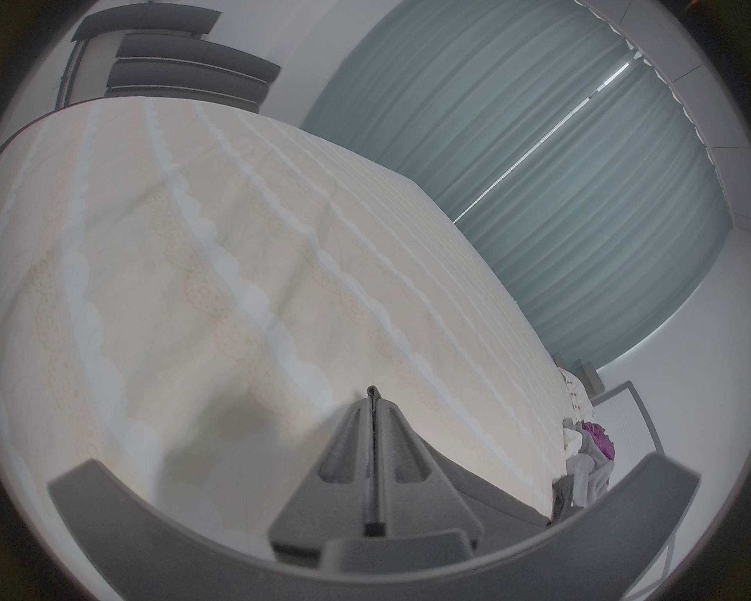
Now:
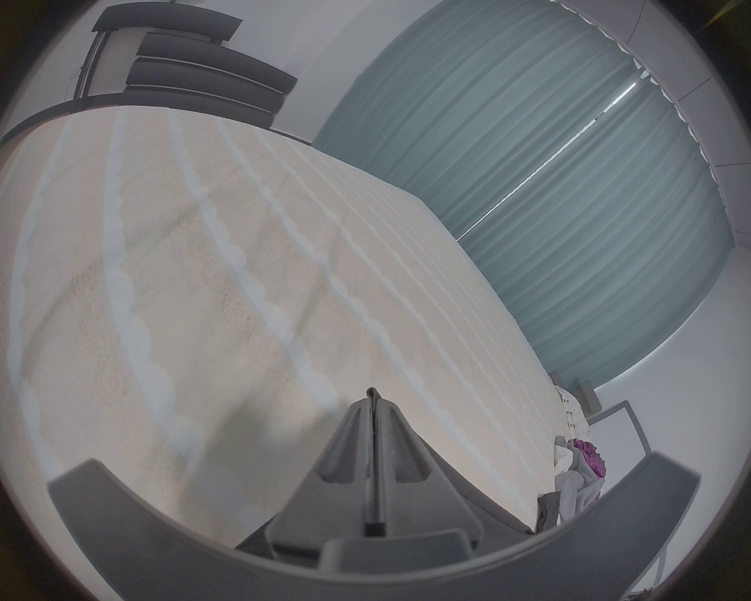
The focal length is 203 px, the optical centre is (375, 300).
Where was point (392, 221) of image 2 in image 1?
[386, 199]
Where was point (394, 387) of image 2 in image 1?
[399, 375]
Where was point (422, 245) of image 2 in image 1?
[419, 223]
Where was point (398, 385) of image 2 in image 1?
[403, 373]
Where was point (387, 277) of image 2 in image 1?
[383, 253]
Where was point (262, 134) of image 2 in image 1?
[243, 115]
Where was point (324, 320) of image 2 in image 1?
[312, 299]
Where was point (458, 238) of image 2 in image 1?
[454, 220]
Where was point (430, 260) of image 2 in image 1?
[428, 238]
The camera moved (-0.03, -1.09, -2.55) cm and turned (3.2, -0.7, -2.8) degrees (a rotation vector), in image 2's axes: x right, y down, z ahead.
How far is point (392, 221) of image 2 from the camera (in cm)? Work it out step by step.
In image 1: (386, 199)
Lens distortion: small
With the camera's turn undone = (386, 199) rotated by (-3.2, 0.7, 2.8) degrees = (393, 213)
Disparity in y = 213 - 221 = -8 px, too small to triangulate
Estimated depth ≈ 42.7 cm
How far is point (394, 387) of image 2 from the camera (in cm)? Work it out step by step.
In image 1: (399, 375)
Lens distortion: small
With the camera's turn undone = (399, 375) rotated by (-3.2, 0.7, 2.8) degrees = (398, 389)
Disparity in x = 398 - 394 = 4 px, too small to triangulate
Estimated depth ≈ 16.1 cm
